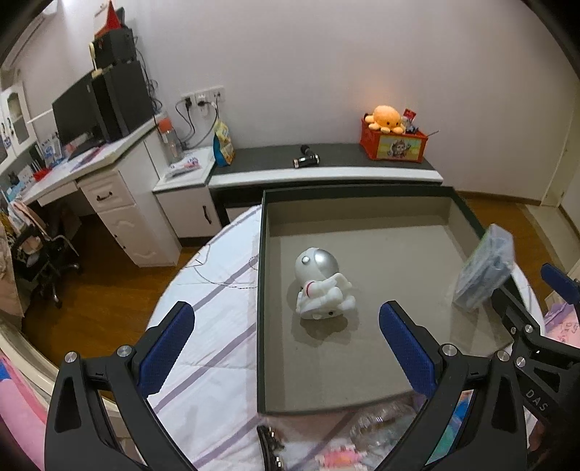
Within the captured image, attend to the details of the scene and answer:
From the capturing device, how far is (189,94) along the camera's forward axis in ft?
3.044

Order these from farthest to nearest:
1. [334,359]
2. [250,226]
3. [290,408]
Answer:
[250,226] > [334,359] > [290,408]

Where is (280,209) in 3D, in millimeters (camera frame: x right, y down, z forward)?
(-5, -37, 275)

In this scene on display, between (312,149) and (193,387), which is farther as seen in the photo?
(312,149)

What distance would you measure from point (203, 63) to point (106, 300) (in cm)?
143.6

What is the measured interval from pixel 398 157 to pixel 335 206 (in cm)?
97.1

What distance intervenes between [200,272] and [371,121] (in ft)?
3.452

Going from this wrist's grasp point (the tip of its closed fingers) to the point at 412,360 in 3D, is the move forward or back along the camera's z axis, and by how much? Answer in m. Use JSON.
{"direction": "back", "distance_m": 0.062}

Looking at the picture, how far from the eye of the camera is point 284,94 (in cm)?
96.5

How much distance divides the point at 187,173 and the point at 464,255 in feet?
3.601

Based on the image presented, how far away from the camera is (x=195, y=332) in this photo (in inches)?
8.04

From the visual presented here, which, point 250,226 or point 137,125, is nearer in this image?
point 250,226

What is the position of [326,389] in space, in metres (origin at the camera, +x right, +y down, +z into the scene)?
(0.036, 0.131, 0.160)

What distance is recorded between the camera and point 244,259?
26.8 cm

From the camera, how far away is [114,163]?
0.674 meters

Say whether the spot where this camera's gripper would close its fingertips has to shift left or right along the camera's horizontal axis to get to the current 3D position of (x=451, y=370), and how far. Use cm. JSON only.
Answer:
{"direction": "right", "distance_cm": 5.7}

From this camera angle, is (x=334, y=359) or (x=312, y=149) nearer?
(x=334, y=359)

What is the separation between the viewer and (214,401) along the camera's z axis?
15.6 cm

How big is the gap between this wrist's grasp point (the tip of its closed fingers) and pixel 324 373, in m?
0.100

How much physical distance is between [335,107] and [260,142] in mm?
457

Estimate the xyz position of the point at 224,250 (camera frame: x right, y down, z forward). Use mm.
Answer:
(-78, 15, 280)

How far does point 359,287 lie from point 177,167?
108.4 cm

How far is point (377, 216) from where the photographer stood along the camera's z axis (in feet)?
0.942

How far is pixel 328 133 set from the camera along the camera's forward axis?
3.698ft

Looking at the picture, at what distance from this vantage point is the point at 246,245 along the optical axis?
282 millimetres

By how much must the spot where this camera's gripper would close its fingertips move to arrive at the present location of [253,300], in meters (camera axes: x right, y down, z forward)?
(-0.032, 0.030, 0.098)

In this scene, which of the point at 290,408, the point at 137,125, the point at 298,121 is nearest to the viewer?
the point at 290,408
